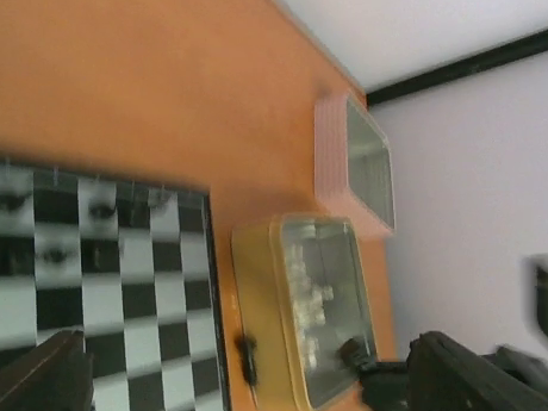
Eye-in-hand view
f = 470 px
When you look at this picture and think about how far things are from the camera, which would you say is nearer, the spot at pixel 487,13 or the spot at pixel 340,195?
The spot at pixel 340,195 is closer.
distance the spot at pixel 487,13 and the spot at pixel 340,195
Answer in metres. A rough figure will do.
Roughly 0.43 meters.
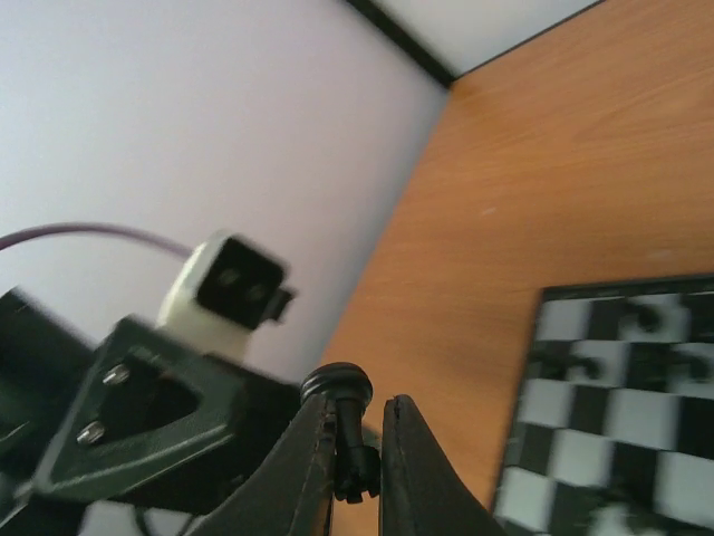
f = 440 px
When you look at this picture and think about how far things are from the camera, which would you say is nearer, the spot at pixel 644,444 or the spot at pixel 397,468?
The spot at pixel 397,468 is closer.
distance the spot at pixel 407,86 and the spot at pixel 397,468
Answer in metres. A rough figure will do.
Roughly 0.79 meters.
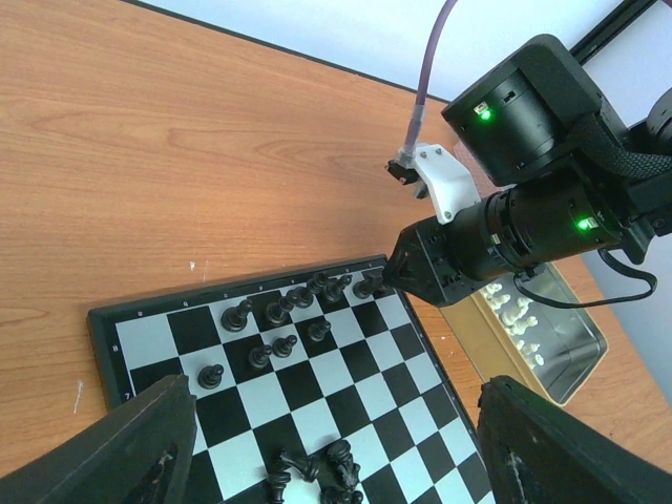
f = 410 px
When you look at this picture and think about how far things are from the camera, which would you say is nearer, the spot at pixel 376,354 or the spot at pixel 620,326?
The spot at pixel 376,354 is closer.
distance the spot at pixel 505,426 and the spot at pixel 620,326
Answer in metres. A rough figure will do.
Roughly 0.74 meters.
